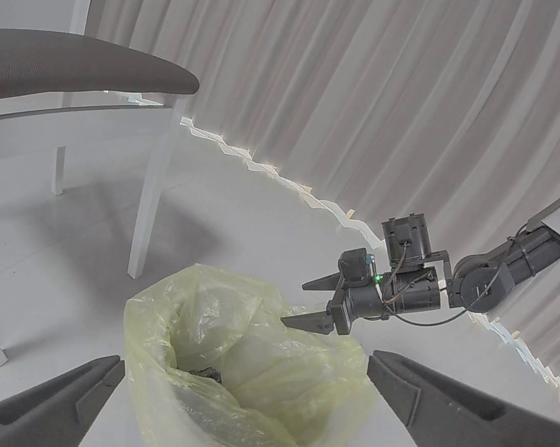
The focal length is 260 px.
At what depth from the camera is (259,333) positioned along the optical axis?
0.319m

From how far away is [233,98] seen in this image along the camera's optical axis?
1.359m

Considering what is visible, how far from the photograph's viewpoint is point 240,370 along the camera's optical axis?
330 millimetres

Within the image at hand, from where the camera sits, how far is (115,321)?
437 millimetres

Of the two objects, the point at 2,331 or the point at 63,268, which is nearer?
the point at 2,331

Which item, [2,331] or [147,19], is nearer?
[2,331]

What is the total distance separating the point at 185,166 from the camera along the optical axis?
3.516 feet

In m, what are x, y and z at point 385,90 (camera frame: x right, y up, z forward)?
(0.496, 0.604, 1.123)

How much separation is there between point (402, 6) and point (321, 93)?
1.881 feet

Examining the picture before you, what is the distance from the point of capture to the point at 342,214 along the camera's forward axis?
1.405 meters

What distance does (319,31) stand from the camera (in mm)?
1084

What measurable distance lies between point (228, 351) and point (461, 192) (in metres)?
1.306

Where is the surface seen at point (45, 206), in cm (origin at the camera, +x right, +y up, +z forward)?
(-61.7, 4.9, 53.6)

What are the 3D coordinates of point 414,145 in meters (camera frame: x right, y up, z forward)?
(0.639, 0.365, 1.172)

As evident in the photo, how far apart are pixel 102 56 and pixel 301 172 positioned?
1.195 meters

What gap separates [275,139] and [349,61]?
0.535 meters

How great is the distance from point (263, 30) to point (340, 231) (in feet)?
3.604

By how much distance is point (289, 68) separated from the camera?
1.204 meters

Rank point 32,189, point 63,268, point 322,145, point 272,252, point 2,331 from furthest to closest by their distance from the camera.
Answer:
point 322,145 > point 272,252 > point 32,189 > point 63,268 > point 2,331

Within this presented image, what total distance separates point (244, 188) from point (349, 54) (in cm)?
79.0

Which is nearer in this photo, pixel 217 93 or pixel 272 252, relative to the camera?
pixel 272 252

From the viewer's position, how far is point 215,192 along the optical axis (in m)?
1.018

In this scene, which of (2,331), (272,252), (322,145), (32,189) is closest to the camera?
(2,331)
